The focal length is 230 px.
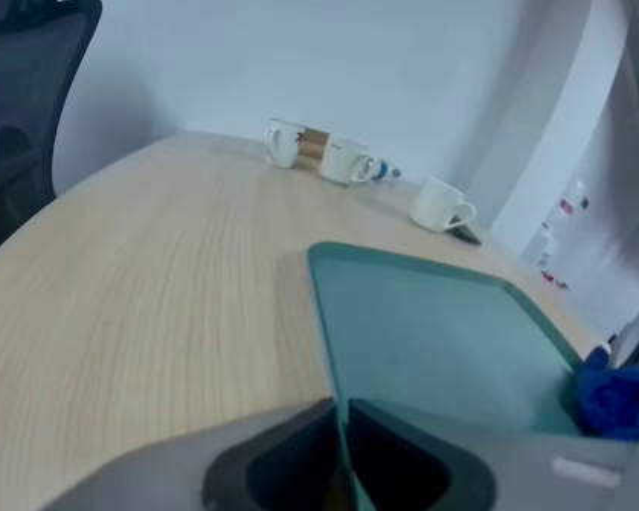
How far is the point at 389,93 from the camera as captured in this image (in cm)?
77.4

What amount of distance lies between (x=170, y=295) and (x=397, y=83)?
99.7 cm

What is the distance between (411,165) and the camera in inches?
37.87

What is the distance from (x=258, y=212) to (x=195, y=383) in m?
0.21

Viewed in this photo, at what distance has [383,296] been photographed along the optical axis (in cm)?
19.9

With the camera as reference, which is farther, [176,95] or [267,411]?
[176,95]

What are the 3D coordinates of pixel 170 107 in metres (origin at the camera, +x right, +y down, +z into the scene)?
(-0.480, -0.495, 0.624)

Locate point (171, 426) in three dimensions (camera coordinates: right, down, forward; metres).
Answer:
(-0.064, 0.070, 0.071)

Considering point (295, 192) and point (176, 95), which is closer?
point (295, 192)

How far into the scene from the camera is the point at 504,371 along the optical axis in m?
0.15

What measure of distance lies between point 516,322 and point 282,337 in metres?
0.29

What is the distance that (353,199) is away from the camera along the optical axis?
0.44 m

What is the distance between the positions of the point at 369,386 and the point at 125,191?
334 mm

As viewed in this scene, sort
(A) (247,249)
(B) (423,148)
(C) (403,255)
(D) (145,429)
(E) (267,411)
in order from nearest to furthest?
(D) (145,429) < (E) (267,411) < (A) (247,249) < (C) (403,255) < (B) (423,148)

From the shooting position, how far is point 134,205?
0.698 ft

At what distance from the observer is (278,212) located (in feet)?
0.94

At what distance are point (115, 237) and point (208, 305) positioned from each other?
0.12m

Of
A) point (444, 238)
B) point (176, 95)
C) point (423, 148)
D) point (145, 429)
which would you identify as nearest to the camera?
point (145, 429)

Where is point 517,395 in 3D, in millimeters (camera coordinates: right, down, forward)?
(170, 113, 134)

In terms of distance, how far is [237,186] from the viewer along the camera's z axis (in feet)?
1.07

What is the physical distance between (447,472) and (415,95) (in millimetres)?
1078

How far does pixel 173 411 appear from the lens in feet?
0.25

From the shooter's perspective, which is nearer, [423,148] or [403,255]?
[403,255]
